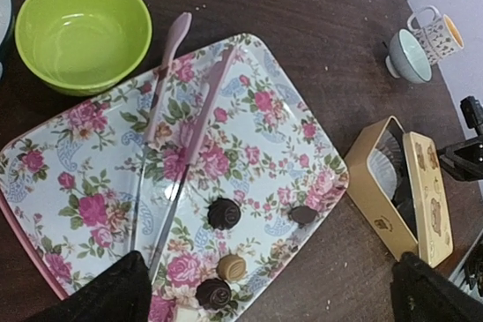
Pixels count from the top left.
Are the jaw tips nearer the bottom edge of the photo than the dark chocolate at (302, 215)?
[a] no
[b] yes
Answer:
b
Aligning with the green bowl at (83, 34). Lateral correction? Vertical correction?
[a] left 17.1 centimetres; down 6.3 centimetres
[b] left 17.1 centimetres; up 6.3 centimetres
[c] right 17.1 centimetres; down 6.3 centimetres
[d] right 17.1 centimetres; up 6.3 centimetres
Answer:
b
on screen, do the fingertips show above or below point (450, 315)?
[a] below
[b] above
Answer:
b
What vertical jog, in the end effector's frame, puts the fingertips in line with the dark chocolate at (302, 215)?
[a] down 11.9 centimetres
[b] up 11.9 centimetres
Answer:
a
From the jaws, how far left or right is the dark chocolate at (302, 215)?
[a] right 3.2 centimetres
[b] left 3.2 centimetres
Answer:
a
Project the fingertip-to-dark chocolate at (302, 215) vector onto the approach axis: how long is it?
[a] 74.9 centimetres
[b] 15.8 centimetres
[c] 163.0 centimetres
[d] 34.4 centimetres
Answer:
b
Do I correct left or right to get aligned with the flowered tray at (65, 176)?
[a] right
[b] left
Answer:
b
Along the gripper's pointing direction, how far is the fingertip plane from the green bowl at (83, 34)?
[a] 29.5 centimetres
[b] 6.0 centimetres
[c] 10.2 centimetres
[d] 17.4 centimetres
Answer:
d
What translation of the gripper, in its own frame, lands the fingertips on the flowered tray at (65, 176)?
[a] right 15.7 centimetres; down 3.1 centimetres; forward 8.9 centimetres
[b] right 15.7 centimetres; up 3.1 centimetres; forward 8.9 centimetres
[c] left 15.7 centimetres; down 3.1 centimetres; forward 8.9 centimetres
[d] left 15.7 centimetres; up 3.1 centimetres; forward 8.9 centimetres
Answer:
c
